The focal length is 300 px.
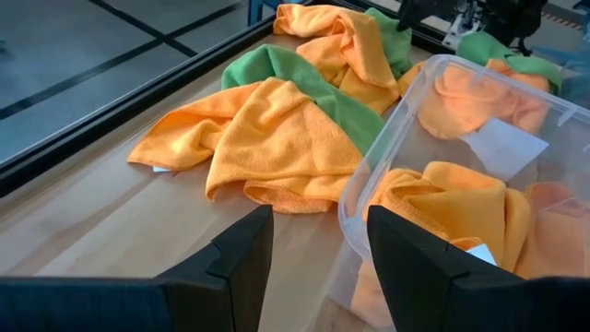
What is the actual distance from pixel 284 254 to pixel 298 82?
0.794ft

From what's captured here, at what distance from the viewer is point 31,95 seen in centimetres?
150.3

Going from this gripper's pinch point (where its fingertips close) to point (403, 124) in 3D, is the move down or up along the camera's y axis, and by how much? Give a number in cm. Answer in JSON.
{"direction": "up", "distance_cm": 5.3}

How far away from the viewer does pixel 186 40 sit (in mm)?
2002

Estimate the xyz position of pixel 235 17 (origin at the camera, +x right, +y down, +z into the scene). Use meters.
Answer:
(-0.474, -1.160, 2.287)

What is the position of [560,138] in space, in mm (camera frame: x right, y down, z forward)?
(258, -29, 290)

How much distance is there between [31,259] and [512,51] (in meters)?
0.73

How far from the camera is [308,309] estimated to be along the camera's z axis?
0.27 meters

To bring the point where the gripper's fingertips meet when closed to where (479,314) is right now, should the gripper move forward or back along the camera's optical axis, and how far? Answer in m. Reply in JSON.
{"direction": "back", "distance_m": 0.058}

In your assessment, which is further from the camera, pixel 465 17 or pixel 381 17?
pixel 465 17

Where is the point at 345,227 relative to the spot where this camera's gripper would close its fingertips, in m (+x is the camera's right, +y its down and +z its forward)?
(0.017, 0.014, 0.057)

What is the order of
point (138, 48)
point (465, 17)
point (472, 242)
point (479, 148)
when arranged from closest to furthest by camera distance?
point (472, 242), point (479, 148), point (465, 17), point (138, 48)

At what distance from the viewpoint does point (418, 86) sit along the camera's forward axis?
263mm

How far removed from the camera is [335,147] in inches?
14.11

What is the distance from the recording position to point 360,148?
388 mm

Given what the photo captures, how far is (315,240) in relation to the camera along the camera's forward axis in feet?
1.04

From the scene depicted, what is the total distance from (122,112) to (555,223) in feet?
1.59

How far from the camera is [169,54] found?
1.87m

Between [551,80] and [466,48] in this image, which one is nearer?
[551,80]

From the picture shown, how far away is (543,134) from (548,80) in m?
0.19

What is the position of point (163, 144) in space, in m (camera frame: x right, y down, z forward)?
(-0.159, -0.029, 0.356)

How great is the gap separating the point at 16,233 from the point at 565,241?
49.2 cm

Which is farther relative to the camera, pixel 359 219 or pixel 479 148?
pixel 479 148

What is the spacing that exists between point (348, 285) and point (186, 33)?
2.20 meters

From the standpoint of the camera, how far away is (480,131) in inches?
12.77

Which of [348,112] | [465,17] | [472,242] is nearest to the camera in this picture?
[472,242]

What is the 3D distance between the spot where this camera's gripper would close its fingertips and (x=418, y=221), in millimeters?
154
